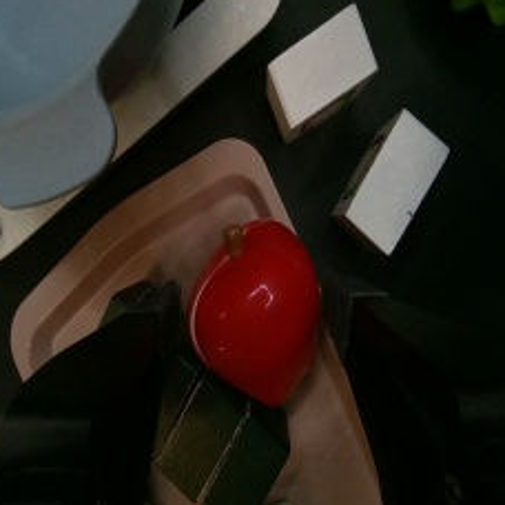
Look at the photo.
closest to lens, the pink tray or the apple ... the apple
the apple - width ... 44 millimetres
